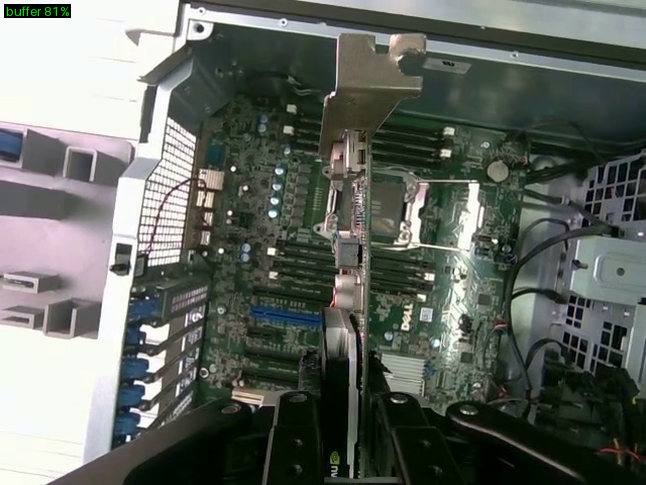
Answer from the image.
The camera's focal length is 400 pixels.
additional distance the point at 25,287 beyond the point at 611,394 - 3.6 inches
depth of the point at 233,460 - 3.8 inches
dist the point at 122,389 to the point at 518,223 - 14.3 inches
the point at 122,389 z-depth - 10.5 inches
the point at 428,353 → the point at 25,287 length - 15.7 inches
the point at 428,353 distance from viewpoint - 15.1 inches
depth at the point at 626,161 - 13.2 inches
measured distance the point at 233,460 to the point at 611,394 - 12.4 inches
